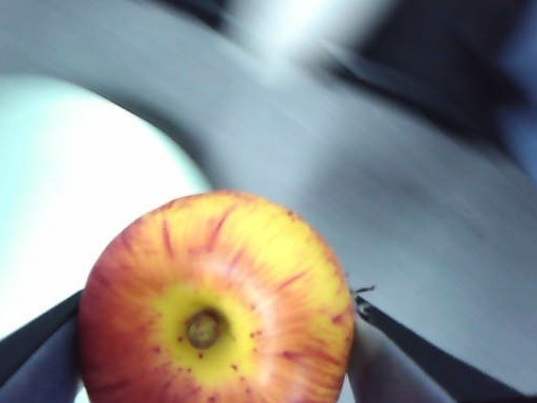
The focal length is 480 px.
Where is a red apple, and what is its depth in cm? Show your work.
Location: (217, 307)
Opposite edges: (80, 330), (352, 324)
Span in pixels = √((352 − 80)² + (330 − 324)²) = 272 px
Physical span ≈ 6.9 cm
Distance = focal length × physical span ÷ span in pixels = 480 × 6.9 ÷ 272 = 12.2 cm
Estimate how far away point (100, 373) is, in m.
0.117
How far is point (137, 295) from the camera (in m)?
0.116
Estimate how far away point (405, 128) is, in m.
0.265
